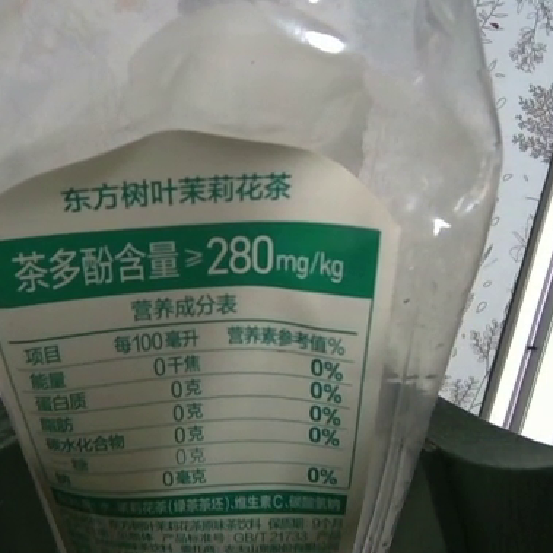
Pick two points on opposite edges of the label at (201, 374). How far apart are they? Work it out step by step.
Real size ≈ 4.3 cm
Opposite edges: (2, 374), (383, 374)
Apparent size = 383 - 2 = 381 px
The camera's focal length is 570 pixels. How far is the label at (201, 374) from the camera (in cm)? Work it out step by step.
Distance from the camera = focal length × real size / apparent size = 570 × 4.3 / 381 = 6.4 cm
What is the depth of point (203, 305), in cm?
6.2
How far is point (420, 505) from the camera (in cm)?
7.5
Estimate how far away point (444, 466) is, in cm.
7.0
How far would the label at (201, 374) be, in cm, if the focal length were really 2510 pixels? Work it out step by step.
Distance from the camera = focal length × real size / apparent size = 2510 × 4.3 / 381 = 28.3 cm
